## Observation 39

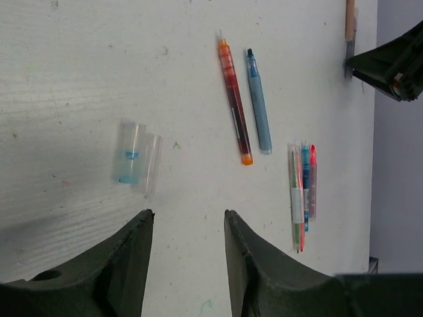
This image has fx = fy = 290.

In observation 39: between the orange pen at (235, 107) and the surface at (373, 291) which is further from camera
orange pen at (235, 107)
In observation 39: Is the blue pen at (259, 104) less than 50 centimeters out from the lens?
yes
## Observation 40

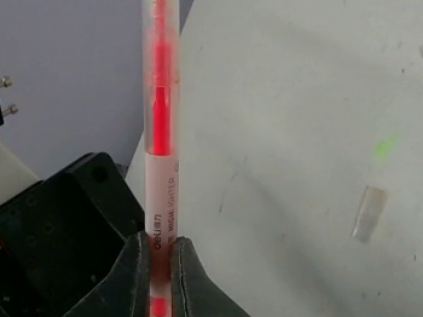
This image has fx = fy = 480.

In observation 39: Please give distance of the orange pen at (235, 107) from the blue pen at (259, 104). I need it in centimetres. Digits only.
3.6
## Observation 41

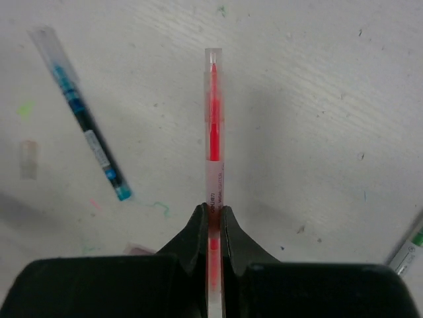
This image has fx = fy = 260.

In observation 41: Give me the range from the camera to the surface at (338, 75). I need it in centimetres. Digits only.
16.0
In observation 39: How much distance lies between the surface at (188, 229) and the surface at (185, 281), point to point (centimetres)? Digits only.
4.3
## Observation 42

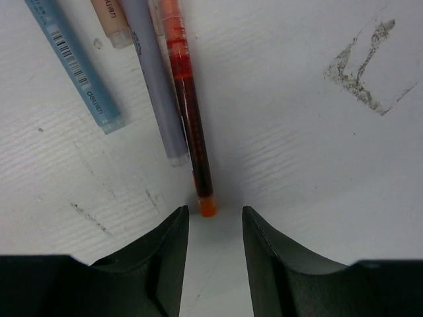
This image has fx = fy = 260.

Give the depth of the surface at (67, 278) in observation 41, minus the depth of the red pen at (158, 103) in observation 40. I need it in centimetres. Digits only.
-8.9
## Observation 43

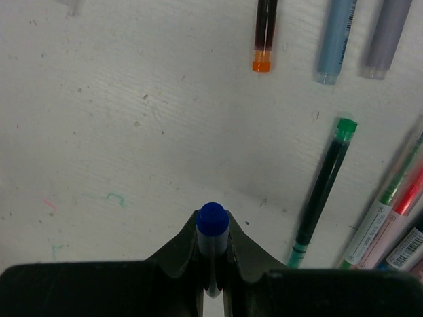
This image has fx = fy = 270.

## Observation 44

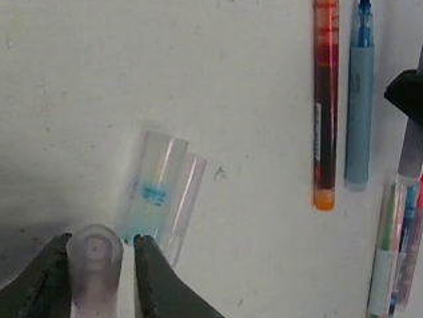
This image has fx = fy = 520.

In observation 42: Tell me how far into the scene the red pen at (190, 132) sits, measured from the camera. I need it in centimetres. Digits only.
13.2
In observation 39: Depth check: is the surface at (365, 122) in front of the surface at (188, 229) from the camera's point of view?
no
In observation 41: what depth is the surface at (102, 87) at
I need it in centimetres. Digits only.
19.4
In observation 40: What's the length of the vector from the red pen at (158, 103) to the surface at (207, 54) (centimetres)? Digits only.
44.2
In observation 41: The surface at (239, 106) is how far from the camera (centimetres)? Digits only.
17.6
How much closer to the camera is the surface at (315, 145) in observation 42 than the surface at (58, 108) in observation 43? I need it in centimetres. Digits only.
2.9
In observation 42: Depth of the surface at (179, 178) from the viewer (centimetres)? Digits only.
14.8
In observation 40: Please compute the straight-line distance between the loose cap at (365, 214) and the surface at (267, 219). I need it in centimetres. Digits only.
9.8
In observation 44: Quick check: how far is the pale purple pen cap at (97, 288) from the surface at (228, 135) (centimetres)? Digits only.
9.4
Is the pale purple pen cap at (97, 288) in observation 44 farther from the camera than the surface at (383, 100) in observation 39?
no
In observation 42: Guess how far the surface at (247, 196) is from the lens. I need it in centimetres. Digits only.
15.5
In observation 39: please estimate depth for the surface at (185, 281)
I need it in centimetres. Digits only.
23.4
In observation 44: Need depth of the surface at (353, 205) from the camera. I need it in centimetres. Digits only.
31.8
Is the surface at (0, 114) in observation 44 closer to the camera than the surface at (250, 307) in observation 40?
yes
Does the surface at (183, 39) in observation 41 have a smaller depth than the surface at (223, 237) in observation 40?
yes
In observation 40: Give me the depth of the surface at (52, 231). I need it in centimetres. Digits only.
20.9
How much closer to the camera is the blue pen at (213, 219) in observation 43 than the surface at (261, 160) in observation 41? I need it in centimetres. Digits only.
8.9
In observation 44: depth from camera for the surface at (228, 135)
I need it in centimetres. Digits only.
20.8
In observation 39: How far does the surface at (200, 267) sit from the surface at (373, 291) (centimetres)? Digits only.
23.0
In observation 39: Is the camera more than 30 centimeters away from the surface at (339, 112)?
yes
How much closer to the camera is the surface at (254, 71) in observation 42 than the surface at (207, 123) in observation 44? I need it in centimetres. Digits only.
6.2
